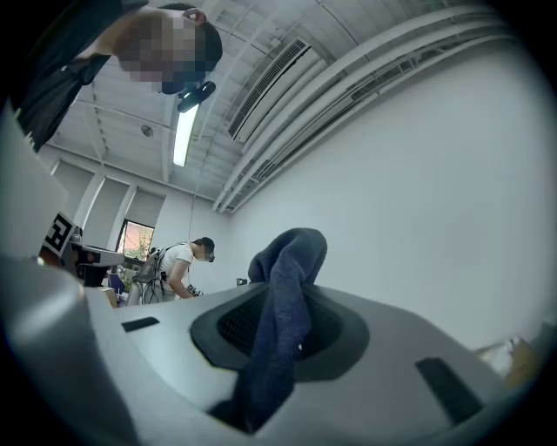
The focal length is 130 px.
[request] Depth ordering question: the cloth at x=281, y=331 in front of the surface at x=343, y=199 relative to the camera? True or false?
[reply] True
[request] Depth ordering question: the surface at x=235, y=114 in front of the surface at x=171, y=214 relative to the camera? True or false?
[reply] True
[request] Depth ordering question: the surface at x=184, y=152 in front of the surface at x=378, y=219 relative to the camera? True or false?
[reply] False
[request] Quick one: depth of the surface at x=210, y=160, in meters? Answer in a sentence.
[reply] That's 1.91 metres.
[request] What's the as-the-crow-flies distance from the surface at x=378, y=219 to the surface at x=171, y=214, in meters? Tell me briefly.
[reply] About 3.16 metres, straight-line.
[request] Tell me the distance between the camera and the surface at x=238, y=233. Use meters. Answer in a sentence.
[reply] The camera is 2.31 metres from the surface at x=238, y=233.
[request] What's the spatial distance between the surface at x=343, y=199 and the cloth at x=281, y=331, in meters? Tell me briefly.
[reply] About 0.97 metres apart.
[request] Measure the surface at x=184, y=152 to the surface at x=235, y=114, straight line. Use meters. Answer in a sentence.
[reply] That's roughly 0.83 metres.
